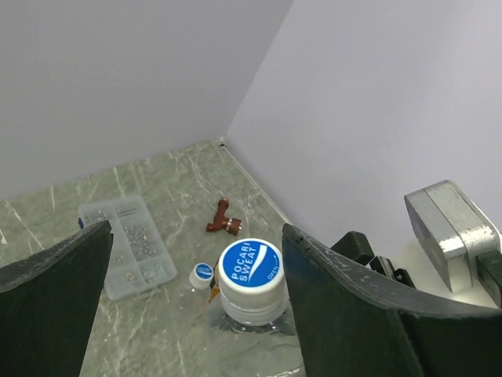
Input: Looking at the image, is the bottle at (249, 318) situated on the gripper's left or right?
Output: right
Input: How far is it from the fingertips to the cap at (251, 271) (centimeters)? Leave out the unit.
Output: 2.9
Input: From the camera, how far is the bottle at (249, 318) (centimeters)? Leave out the unit.
Output: 15.1
